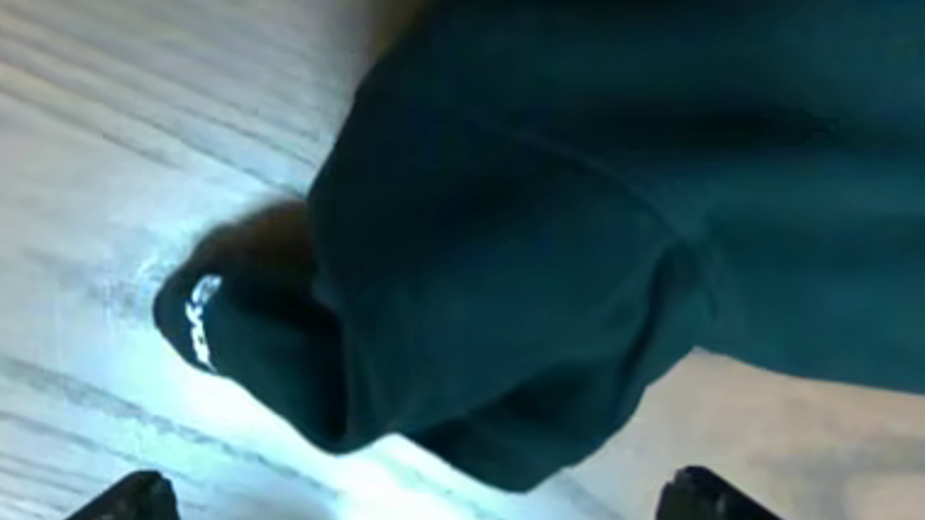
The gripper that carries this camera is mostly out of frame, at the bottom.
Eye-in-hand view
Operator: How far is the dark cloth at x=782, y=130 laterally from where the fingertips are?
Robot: Right 91 mm.
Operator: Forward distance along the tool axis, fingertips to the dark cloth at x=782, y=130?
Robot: Roughly 119 mm.
